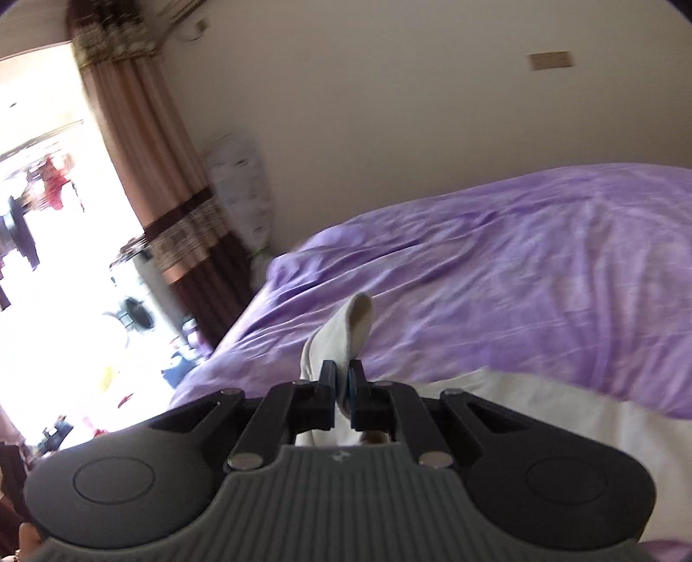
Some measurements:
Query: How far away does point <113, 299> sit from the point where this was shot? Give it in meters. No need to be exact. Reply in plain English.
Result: Along the camera's viewing axis, point <113, 299> is 2.0 m out.
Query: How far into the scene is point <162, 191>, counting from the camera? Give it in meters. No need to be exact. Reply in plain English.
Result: The distance between the camera and point <162, 191> comes out to 1.5 m.
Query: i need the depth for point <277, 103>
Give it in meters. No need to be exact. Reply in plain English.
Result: Along the camera's viewing axis, point <277, 103> is 1.6 m out.
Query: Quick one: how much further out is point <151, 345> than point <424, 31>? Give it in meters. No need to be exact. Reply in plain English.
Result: The additional distance from the camera to point <151, 345>, beyond point <424, 31>, is 0.9 m.
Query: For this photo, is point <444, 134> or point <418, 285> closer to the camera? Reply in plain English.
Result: Comparing point <444, 134> with point <418, 285>, the nearer to the camera is point <418, 285>.
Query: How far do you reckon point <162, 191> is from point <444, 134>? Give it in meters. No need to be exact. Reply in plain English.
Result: The straight-line distance between point <162, 191> and point <444, 134> is 1.5 m.
